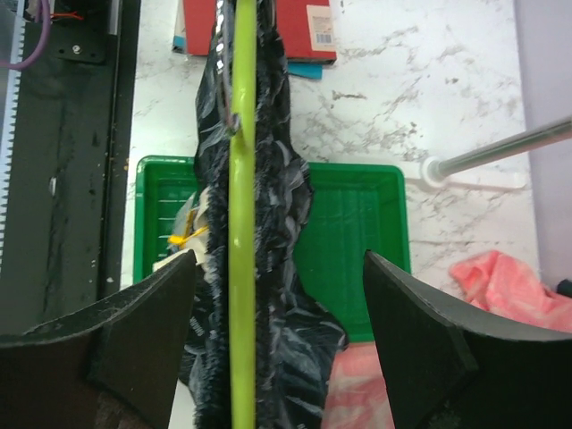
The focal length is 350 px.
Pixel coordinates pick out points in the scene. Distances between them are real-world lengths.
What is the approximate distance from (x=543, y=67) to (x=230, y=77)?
72.0cm

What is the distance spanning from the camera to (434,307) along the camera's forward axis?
0.089 meters

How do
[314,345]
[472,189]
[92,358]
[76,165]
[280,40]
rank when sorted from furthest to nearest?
[472,189]
[76,165]
[314,345]
[280,40]
[92,358]

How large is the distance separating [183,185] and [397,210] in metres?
0.314

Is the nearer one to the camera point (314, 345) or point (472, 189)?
point (314, 345)

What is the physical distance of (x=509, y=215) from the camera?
24.85 inches

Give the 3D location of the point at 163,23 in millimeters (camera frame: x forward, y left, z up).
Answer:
(531, 186, 294)

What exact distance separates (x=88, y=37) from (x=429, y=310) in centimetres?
58.3

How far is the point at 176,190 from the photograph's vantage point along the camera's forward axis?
0.497 meters

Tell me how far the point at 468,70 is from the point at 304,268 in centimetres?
49.5

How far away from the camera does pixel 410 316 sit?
96 millimetres

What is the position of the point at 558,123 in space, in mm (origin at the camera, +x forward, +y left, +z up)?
(369, -292, 98)

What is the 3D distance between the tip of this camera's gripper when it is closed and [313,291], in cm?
38.8

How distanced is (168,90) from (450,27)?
538 millimetres

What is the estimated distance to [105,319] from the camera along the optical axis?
82 millimetres

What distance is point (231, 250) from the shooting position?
0.578 feet

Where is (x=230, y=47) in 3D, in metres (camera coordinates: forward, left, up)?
(0.191, 0.030, 0.092)

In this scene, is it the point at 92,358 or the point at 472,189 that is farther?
the point at 472,189

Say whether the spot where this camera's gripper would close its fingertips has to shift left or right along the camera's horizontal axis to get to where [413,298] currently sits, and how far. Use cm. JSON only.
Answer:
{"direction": "right", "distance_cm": 3.7}

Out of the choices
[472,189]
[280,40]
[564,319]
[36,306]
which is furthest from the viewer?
[472,189]

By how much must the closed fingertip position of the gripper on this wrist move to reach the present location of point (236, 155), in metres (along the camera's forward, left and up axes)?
(0.028, 0.022, 0.051)

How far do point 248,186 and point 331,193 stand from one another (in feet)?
1.262

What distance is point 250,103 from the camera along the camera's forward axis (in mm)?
184

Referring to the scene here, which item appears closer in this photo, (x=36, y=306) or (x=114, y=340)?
(x=114, y=340)

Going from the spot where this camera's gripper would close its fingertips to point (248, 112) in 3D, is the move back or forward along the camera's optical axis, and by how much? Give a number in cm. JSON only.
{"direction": "forward", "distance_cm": 3.2}

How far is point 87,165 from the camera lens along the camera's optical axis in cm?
47.7

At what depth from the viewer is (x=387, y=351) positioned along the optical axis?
0.118 m
